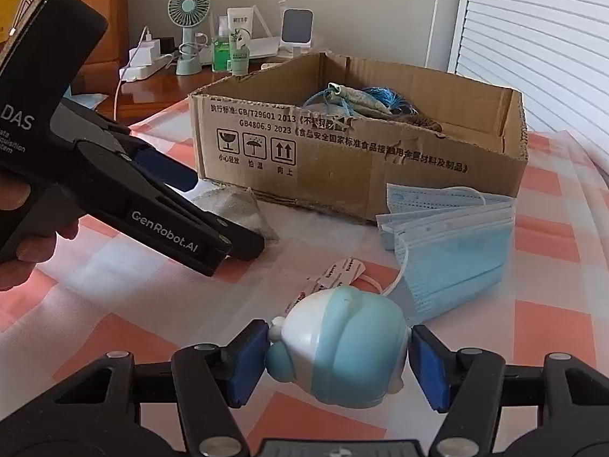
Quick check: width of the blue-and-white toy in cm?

Roughly 4.4 centimetres.

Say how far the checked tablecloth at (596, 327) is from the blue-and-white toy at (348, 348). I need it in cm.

Looks like 19.2 centimetres.

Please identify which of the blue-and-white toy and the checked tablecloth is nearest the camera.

The blue-and-white toy is the nearer one.

